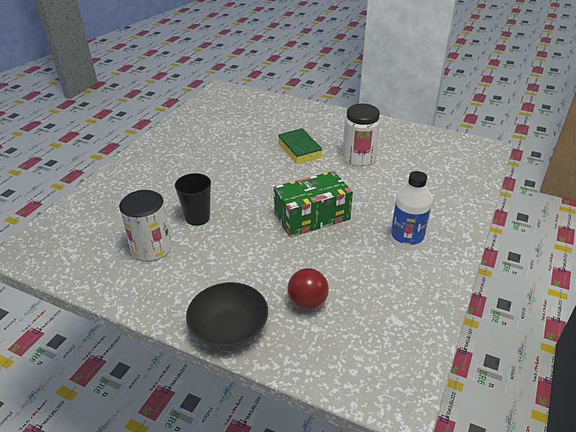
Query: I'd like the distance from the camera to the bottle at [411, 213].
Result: 91.9cm
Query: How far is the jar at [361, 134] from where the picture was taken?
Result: 112.4cm
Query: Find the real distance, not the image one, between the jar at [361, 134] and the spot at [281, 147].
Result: 20.3cm
